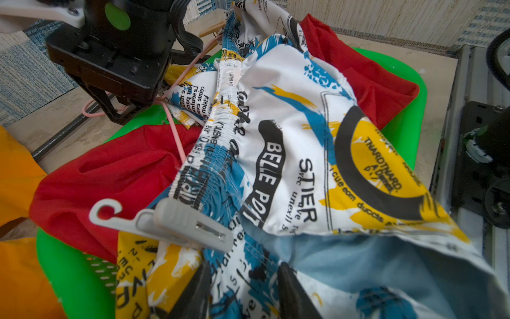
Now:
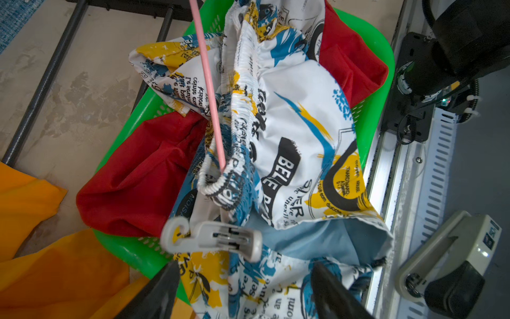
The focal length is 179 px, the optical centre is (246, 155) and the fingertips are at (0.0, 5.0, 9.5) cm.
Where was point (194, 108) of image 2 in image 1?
[199, 121]
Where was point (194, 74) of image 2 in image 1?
[202, 85]
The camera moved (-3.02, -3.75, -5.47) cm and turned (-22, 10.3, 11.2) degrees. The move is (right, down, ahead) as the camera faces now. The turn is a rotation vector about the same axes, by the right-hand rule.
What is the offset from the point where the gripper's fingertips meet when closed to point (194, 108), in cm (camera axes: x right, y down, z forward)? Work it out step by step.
In image 1: (199, 121)
Lens distortion: small
Corrected for the turn = (199, 121) rotated by (22, -10.3, -11.2) degrees = (136, 51)
Parallax in x = 136 − 194 = -58 px
Pixels from centre = 136 − 246 = -110 px
Depth = (focal length × move right − pixels from centre × move ahead) ÷ parallax = (179 × (-3.02) − (-110) × (-5.47)) ÷ (-58) = (-540.58 − 601.7) ÷ (-58) = -1142.28 ÷ (-58) = 19.7 cm
Right of the camera ≈ -5.7 cm
Down from the camera ≈ -4.8 cm
Offset = (right, down, depth) − fingertips = (-5.7, -4.8, 19.7) − (0.0, 5.0, 9.5) = (-5.7, -9.8, 10.2) cm
Would the fingertips close on that exact spot? no
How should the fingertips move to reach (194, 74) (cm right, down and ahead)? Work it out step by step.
In image 1: (202, 85)
Lens distortion: small
Corrected for the turn = (202, 85) rotated by (22, -10.3, -11.2) degrees = (121, -6)
Parallax in y = -6 − 74 = -80 px
Pixels from centre = -6 − 155 = -161 px
Depth = (focal length × move down − pixels from centre × move ahead) ÷ parallax = (179 × (-3.75) − (-161) × (-5.47)) ÷ (-80) = (-671.25 − 880.67) ÷ (-80) = -1551.92 ÷ (-80) = 19.4 cm
Right of the camera ≈ -5.7 cm
Down from the camera ≈ -8.1 cm
Offset = (right, down, depth) − fingertips = (-5.7, -8.1, 19.4) − (0.0, 5.0, 9.5) = (-5.7, -13.1, 9.9) cm
Would the fingertips close on that exact spot? no
